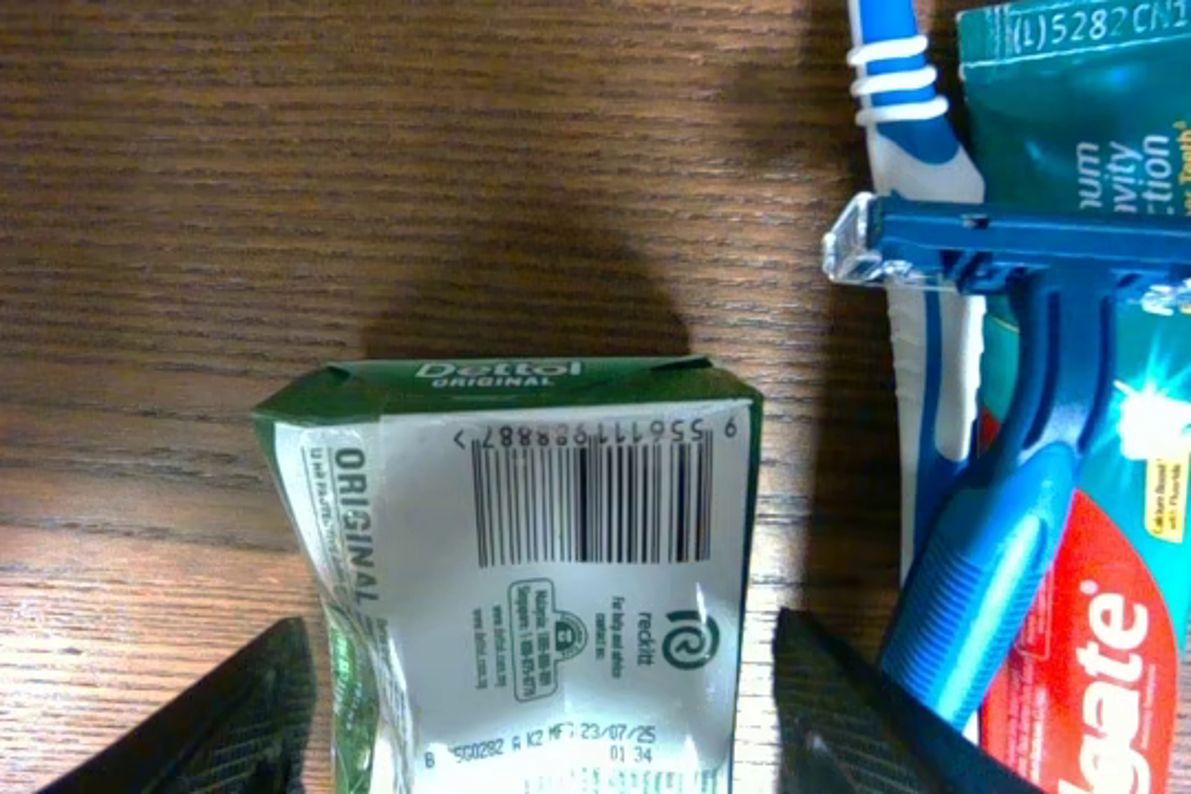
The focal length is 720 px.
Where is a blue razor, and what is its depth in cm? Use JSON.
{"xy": [1066, 263], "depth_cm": 7.2}
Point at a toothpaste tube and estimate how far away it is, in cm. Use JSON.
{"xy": [1099, 78], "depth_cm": 8.2}
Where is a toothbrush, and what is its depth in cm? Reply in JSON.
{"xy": [923, 168], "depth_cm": 8.1}
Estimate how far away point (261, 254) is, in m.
0.101
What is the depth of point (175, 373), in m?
0.106
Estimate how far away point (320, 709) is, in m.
0.120
